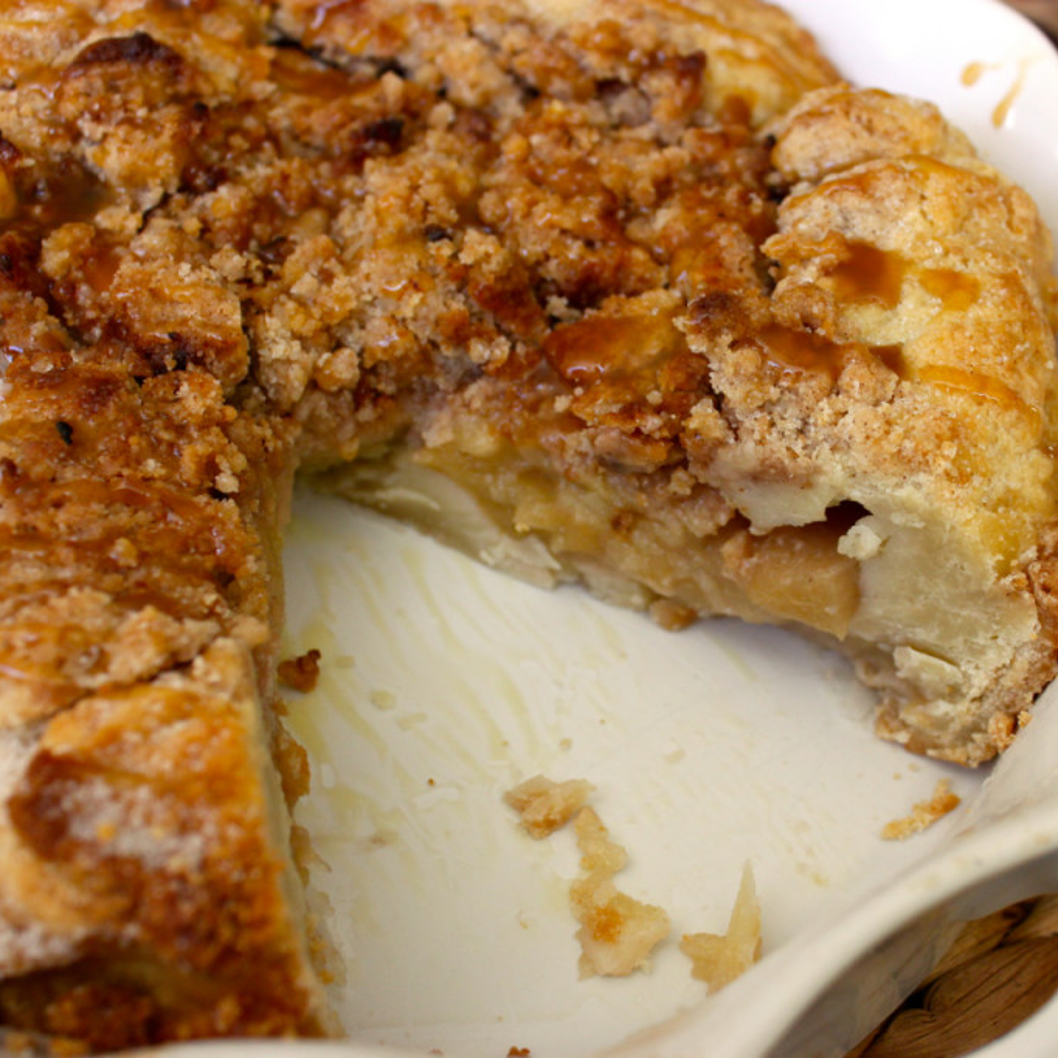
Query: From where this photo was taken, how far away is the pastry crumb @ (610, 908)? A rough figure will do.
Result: 10 inches
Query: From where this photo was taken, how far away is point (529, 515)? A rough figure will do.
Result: 12 inches
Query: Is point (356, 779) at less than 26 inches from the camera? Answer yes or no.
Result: yes
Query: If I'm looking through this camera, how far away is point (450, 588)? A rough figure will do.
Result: 12 inches
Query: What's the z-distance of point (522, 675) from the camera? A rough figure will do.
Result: 12 inches
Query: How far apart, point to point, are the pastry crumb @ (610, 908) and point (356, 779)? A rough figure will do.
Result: 2 inches
